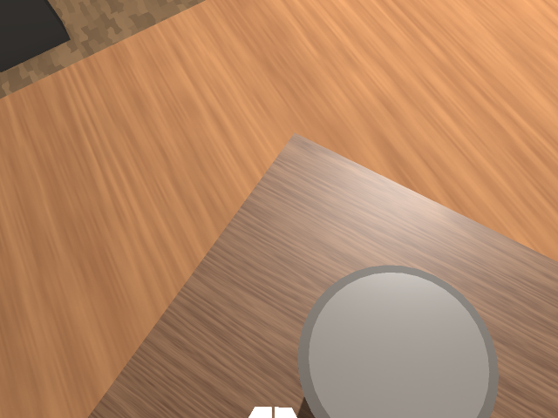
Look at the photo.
Estimate the distance between the camera and the can at [396, 349]. Use a full sentence.
Answer:
Measured from the camera, the can at [396, 349] is 0.158m away.
Range to the spot at [482, 210]? Use a full sentence.
Answer:
The distance between the camera and the spot at [482, 210] comes out to 0.304m.
What's the additional depth of the spot at [295, 29] compared with the spot at [513, 169]? Use a full sentence.
Answer:
The distance from the camera to the spot at [295, 29] exceeds that to the spot at [513, 169] by 0.071m.
What is the depth value of the spot at [421, 117]? Use a full sentence.
Answer:
In this image, the depth of the spot at [421, 117] is roughly 0.337m.
Which has the lower depth value, the spot at [197, 276] or the spot at [340, 16]? Use a full sentence.
Answer:
Looking at the spot at [197, 276] and the spot at [340, 16], the camera sits closer to the spot at [197, 276].
I need the actual distance from the spot at [340, 16] to the spot at [482, 210], not the on-screen one. Tell me briefly.
Answer:
Straight-line distance, the spot at [340, 16] to the spot at [482, 210]: 0.193m.
What's the depth of the spot at [10, 44] in this frame? Use a full sentence.
Answer:
The camera sees the spot at [10, 44] at a depth of 1.476m.
